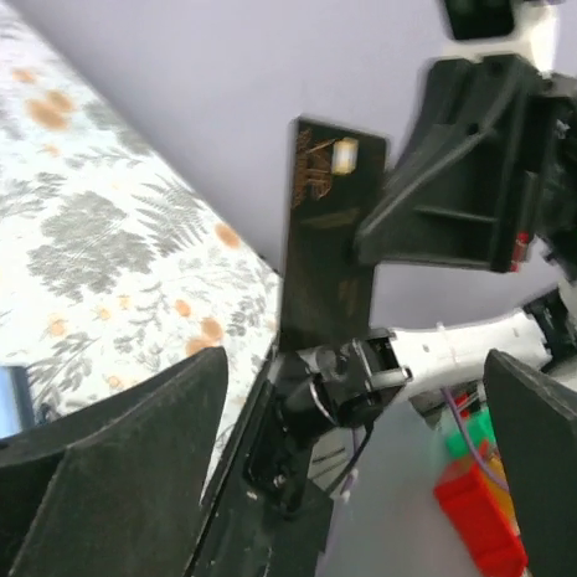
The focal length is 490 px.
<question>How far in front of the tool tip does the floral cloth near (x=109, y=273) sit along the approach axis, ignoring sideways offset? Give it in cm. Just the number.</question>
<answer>23.2</answer>
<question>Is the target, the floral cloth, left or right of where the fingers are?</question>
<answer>left</answer>
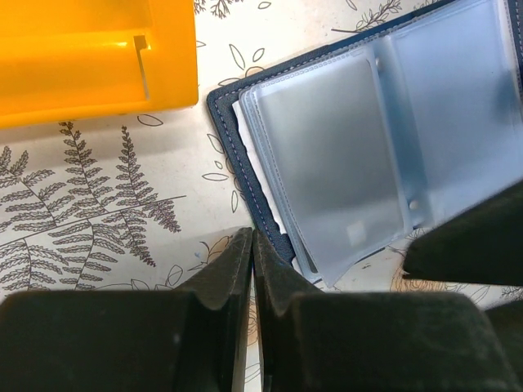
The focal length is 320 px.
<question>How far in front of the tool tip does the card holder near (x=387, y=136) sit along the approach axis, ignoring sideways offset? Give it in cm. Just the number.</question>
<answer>3.4</answer>
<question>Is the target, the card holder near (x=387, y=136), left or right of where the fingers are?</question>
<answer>right</answer>
